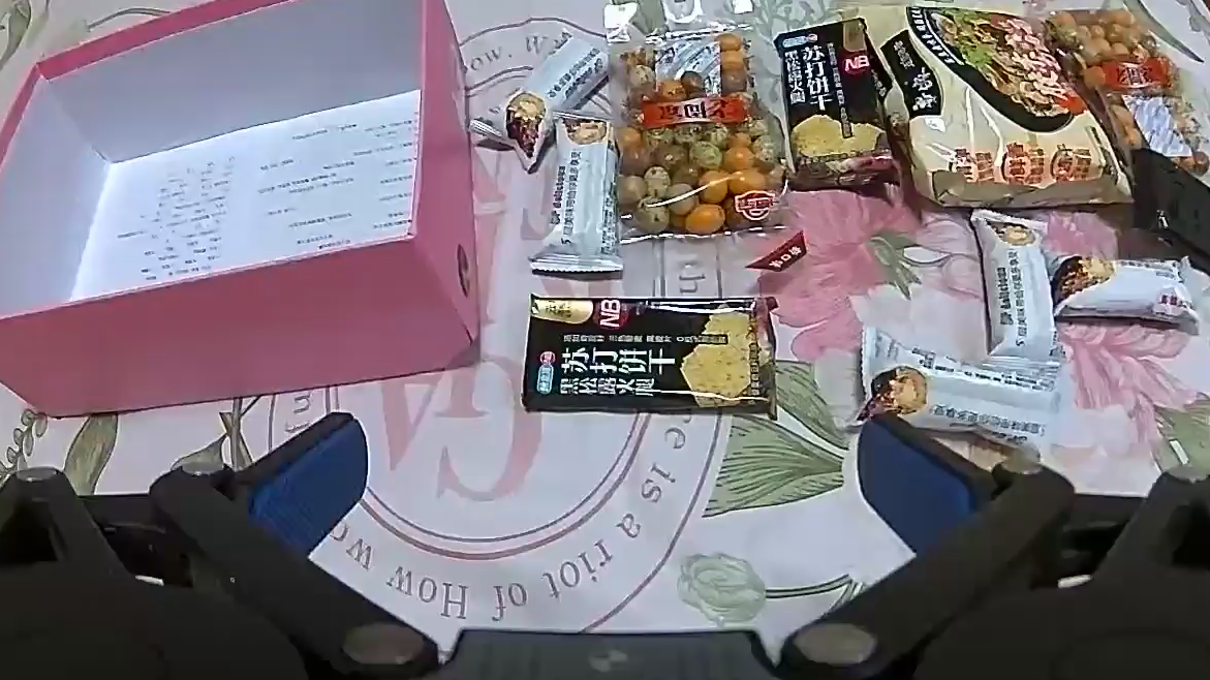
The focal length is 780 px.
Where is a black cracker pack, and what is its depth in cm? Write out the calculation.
Pixel: (652, 353)
Edge pixels: (526, 352), (774, 356)
Span in pixels = √((774 − 526)² + (356 − 352)²) = 248 px
True span ≈ 11.8 cm
Depth = focal length × true span / span in pixels = 780 × 11.8 / 248 = 37.1 cm
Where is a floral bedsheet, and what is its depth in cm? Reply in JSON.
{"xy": [594, 563], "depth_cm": 32.2}
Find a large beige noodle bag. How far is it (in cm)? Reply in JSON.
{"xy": [1007, 110], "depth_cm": 39.0}
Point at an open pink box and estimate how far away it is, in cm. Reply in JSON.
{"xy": [264, 326], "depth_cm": 32.3}
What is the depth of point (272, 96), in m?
0.474
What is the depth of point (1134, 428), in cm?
31.7
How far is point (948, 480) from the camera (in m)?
0.105
